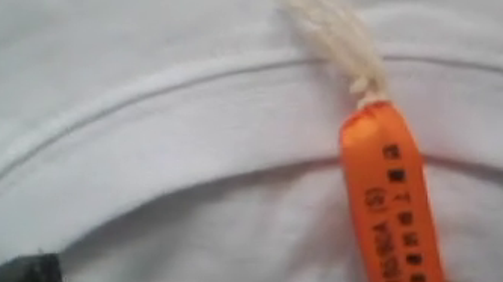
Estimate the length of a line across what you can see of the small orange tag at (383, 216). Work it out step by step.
Actual size: about 1.3 cm
Endpoints: (354, 222), (430, 207)
Size in the image = sqrt((430 - 354)^2 + (222 - 207)^2) = 77 px
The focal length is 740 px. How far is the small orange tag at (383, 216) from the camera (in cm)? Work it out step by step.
Depth = focal length * actual size / size in the image = 740 * 1.3 / 77 = 12.5 cm
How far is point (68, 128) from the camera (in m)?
0.14
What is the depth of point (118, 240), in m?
0.14
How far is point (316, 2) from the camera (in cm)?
13.4
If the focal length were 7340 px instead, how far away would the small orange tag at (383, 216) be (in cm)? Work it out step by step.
Depth = focal length * actual size / size in the image = 7340 * 1.3 / 77 = 123.9 cm
